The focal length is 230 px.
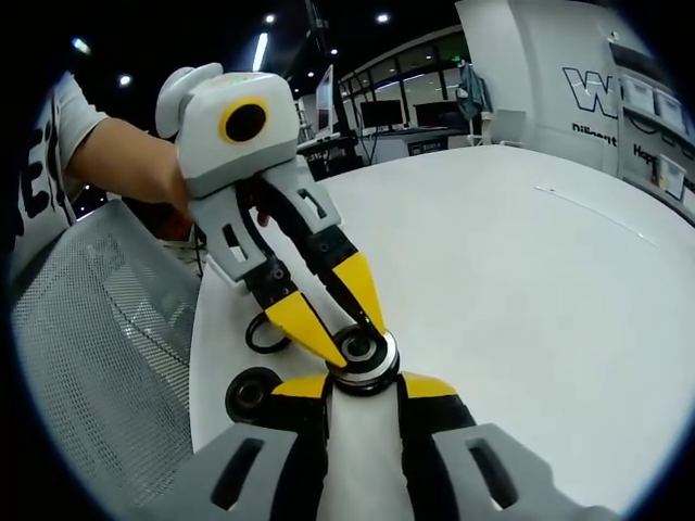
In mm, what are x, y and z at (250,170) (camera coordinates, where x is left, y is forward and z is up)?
(67, 124, 60)

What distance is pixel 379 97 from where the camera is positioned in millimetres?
3514

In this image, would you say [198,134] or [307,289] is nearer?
[198,134]

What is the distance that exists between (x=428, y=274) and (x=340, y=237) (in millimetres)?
97

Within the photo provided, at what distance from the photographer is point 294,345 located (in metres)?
0.158

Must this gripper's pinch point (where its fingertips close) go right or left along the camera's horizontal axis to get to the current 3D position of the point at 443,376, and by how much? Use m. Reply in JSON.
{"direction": "right", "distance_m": 0.046}

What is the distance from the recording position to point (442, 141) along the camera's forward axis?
190.9 cm

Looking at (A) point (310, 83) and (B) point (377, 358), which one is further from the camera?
(A) point (310, 83)

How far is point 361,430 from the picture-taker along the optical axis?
9.9 centimetres

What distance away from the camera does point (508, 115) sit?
1499 millimetres

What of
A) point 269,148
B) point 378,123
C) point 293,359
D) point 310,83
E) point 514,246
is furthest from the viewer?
point 310,83

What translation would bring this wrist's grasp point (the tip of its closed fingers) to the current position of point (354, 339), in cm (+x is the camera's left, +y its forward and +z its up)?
(0.6, 0.4, 2.0)

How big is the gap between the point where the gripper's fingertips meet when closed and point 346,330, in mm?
27

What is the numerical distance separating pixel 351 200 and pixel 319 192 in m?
0.270

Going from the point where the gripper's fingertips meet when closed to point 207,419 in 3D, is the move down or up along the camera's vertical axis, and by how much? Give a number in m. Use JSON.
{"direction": "down", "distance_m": 0.045}

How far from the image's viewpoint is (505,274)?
17.1 cm

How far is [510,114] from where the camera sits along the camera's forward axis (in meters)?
1.473

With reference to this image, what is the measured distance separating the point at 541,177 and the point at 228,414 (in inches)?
25.53

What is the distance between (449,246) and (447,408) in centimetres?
17.8

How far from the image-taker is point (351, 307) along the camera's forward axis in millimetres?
133

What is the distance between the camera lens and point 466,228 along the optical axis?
24.6 cm

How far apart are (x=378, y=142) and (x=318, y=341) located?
2.363m

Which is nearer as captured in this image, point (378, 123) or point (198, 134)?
point (198, 134)

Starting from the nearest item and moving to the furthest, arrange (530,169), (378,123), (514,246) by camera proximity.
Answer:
(514,246)
(530,169)
(378,123)

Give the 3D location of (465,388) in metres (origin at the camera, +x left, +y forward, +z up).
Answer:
(-0.060, 0.105, -0.068)

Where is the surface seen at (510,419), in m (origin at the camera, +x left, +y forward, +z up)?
(-0.080, 0.080, -0.080)

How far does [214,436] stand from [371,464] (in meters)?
0.103
